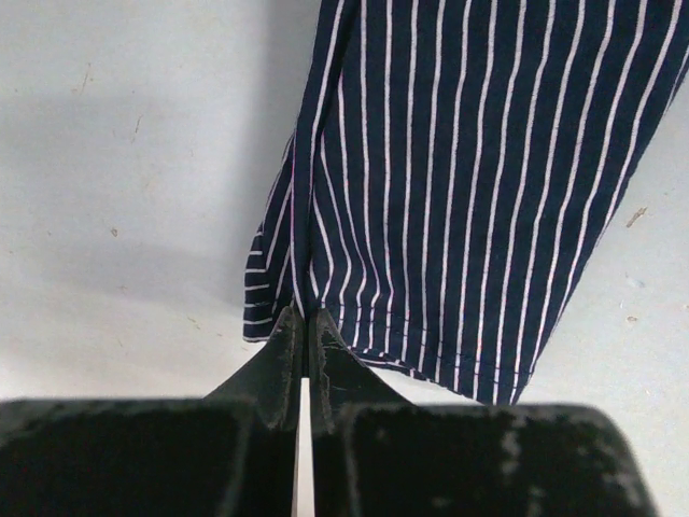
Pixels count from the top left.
Q1. Is it point (450, 228) or point (53, 237) that's farther from the camera?
A1. Point (53, 237)

Q2. Estimate the depth separation of point (162, 231) relative to point (604, 210). Roughly is fine.
A2. 65 mm

Q3. Depth estimate for point (109, 333), please. Roughly is fine.
A3. 256 mm

Q4. What is the depth value of point (300, 176)? Roughly is fine.
A4. 157 mm

Q5. Give me the depth of point (481, 243). Roughly is fine.
A5. 155 mm

Q6. Find the real distance, not the image one, between point (300, 176) and point (604, 210). Roughly is fine.
A6. 95 mm

Q7. How far are point (109, 333) and point (53, 237) from each other? Roughly is fine.
A7. 61 mm

